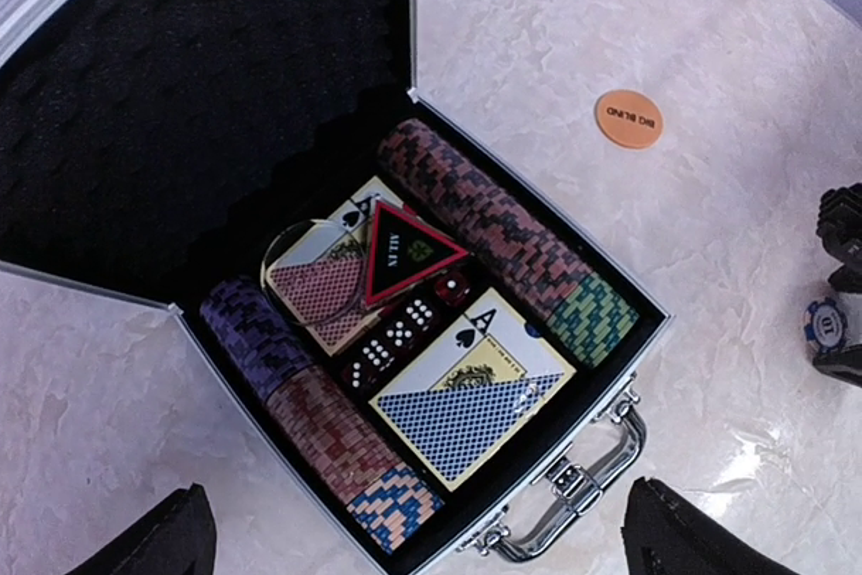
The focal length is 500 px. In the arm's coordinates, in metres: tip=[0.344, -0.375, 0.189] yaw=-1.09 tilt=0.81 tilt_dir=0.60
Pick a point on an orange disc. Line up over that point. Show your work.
Orange disc: pixel (627, 118)
Going straight down, the gripper lands at: (453, 475)
Offset right in the image: about 0.132 m
Offset up in the image: about 0.220 m
Image right, in the arm's axes = (cos(yaw), sin(yaw)) = (cos(-1.09), sin(-1.09)) = (0.462, -0.887)
Image up, in the arm's axes = (-sin(yaw), cos(yaw)) = (0.887, 0.462)
Move = offset right * image right + offset up * image up = 0.132 * (0.462, -0.887) + 0.220 * (0.887, 0.462) = (0.256, -0.015) m
Goal = tip + move = (0.344, -0.375) + (0.256, -0.015) = (0.600, -0.390) m
Length of the move = sqrt(0.256^2 + (-0.015)^2) = 0.256 m
Already lined up (within 0.02 m)? 0.256 >= 0.02, so no
